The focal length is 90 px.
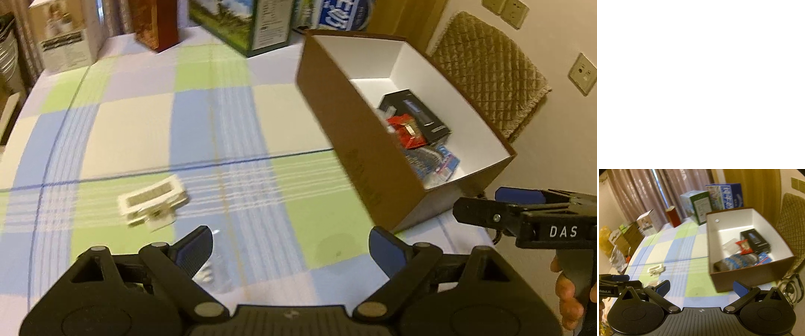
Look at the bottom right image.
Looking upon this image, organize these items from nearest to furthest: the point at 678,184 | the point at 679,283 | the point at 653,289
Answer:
the point at 653,289
the point at 679,283
the point at 678,184

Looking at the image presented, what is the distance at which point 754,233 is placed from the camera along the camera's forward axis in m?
0.35

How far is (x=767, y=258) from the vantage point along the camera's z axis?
0.28m

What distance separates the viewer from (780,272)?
206 mm

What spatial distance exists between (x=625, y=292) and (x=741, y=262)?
284 millimetres

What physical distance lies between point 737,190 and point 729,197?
66mm

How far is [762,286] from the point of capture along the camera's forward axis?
0.825 feet

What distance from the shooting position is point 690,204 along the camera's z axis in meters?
0.49

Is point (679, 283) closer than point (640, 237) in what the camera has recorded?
Yes

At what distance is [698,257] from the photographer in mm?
416

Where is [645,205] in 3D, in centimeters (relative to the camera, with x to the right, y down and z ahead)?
(-96.9, -90.6, 128.5)

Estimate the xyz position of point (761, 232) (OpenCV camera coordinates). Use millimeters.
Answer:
(274, -119, 371)

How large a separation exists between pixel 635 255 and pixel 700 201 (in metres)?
0.58

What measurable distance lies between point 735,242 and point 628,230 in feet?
4.60

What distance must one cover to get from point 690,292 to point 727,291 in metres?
0.12

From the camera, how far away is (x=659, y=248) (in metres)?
0.55

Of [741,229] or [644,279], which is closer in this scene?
[644,279]

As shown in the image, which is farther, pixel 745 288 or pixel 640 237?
pixel 640 237

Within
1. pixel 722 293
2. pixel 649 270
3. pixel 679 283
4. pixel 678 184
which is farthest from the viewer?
pixel 678 184

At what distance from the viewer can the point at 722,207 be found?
0.58m

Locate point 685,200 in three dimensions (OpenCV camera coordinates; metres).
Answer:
(-0.109, -0.388, 0.562)

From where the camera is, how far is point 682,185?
3.643 ft

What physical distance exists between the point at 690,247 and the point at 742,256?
0.26 metres
